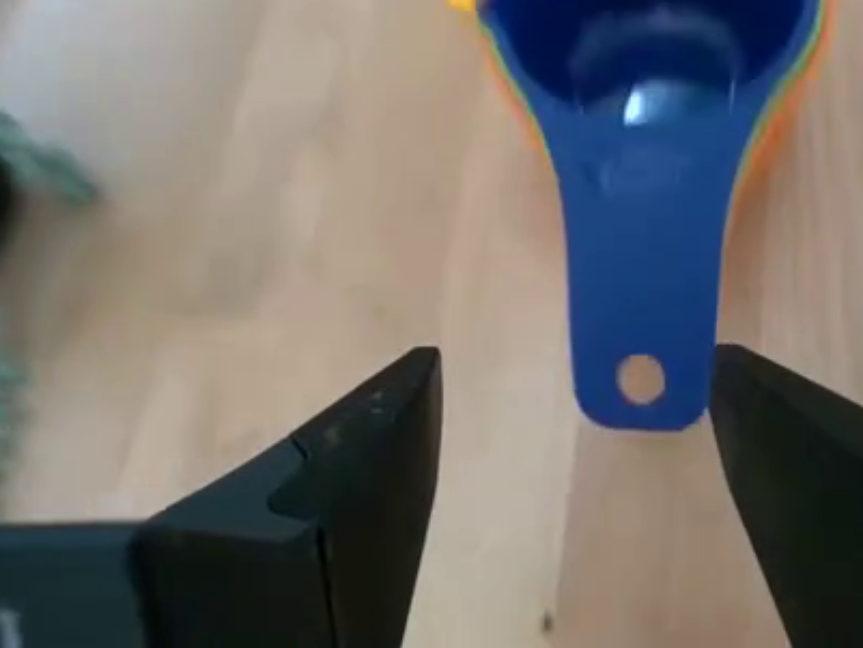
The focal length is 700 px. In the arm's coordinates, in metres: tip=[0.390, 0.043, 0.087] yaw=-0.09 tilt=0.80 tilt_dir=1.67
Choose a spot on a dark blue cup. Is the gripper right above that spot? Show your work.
Dark blue cup: pixel (651, 67)
Spot straight below the gripper: (614, 471)
Offset right in the image ≈ 0.019 m
Offset up in the image ≈ 0.111 m
Image right, in the arm's axes = (cos(yaw), sin(yaw)) = (cos(-0.09), sin(-0.09)) = (0.996, -0.090)
Image up, in the arm's axes = (-sin(yaw), cos(yaw)) = (0.090, 0.996)
Move = offset right * image right + offset up * image up = 0.019 * (0.996, -0.090) + 0.111 * (0.090, 0.996) = (0.029, 0.109) m
Target = tip + move = (0.390, 0.043) + (0.029, 0.109) = (0.419, 0.152) m
Length of the move = sqrt(0.029^2 + 0.109^2) = 0.113 m
Lined up (within 0.02 m)? 0.113 >= 0.02, so no
